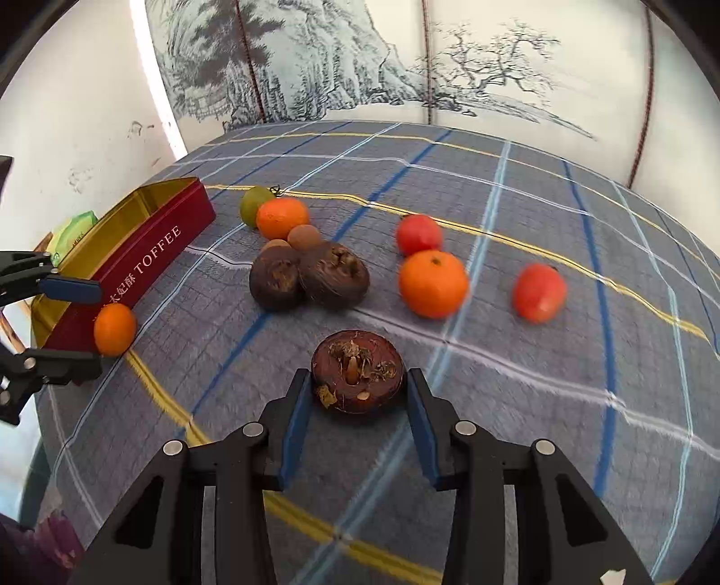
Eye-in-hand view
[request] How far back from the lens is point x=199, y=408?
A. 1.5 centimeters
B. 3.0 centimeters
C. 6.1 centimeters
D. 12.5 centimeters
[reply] D
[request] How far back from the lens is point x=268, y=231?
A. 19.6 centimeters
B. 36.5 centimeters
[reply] A
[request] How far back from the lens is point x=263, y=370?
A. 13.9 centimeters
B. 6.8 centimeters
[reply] A
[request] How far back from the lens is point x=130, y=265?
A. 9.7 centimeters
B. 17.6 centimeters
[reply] B
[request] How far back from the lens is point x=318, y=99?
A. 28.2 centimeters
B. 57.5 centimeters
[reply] B
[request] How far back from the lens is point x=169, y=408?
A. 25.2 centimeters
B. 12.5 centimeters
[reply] B
